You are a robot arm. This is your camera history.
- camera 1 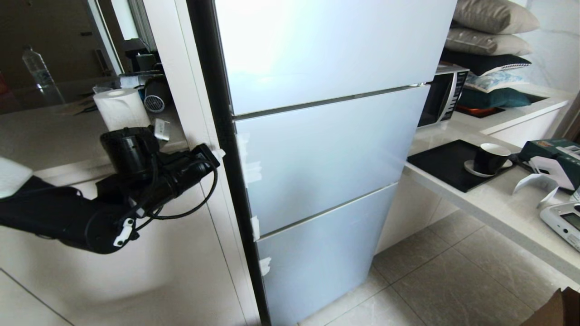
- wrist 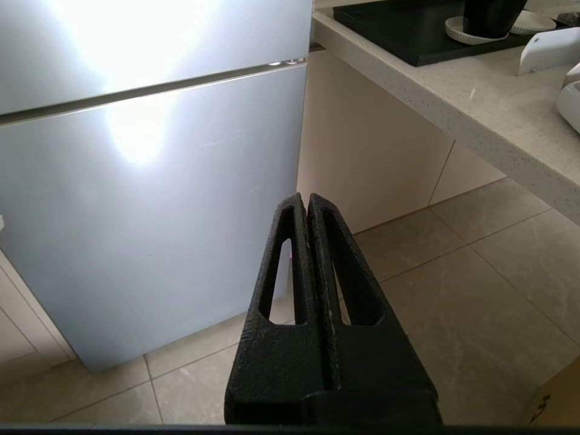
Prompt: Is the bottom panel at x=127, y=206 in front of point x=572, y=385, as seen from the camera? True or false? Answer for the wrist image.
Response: true

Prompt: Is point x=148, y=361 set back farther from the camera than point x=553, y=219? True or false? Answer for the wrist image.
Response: false

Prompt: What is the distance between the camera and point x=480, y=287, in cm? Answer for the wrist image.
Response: Close to 138.6 cm.

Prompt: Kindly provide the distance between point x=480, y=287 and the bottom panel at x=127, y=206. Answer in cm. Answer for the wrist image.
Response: I'd say 119.2 cm.

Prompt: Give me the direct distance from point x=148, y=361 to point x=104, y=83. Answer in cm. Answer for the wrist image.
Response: About 83.0 cm.

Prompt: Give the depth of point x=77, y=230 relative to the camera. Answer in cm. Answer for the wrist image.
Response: I'd estimate 73.2 cm.

